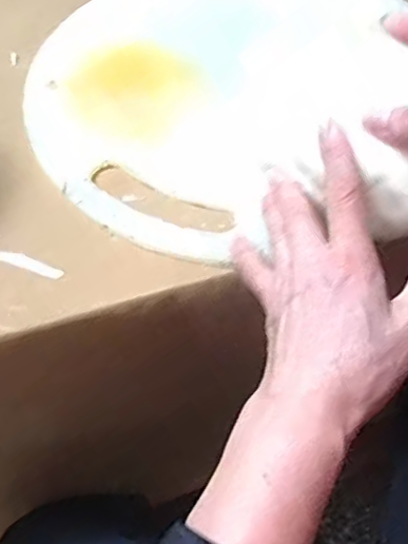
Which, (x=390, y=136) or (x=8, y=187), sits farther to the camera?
(x=8, y=187)

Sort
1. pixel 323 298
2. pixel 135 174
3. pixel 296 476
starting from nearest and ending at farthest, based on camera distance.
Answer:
pixel 296 476
pixel 323 298
pixel 135 174

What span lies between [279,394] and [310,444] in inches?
1.01

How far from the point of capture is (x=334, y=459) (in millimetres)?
263

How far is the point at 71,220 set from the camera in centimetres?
40.6

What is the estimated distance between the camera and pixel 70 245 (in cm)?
40.0

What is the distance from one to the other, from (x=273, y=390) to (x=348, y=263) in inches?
2.70

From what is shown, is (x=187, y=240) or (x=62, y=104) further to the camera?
(x=62, y=104)

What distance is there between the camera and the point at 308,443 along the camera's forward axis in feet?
0.85

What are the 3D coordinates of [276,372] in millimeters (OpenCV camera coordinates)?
(34, 46, 285)

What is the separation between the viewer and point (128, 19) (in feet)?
1.73

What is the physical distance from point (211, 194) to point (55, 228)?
0.10m

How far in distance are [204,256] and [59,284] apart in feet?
0.29

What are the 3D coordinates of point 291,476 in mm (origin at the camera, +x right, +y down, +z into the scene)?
(37, 84, 256)

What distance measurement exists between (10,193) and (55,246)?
0.182 ft

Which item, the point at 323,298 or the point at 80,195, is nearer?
the point at 323,298

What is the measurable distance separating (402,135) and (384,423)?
0.41m

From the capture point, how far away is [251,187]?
1.340 feet

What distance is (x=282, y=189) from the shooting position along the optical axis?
35.5cm

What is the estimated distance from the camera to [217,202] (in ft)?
1.34

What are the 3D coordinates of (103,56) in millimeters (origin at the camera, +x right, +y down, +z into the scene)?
(-81, -177, 496)

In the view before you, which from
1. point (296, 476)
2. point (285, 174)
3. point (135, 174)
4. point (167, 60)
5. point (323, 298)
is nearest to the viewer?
point (296, 476)

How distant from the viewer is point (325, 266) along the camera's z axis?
0.29 metres
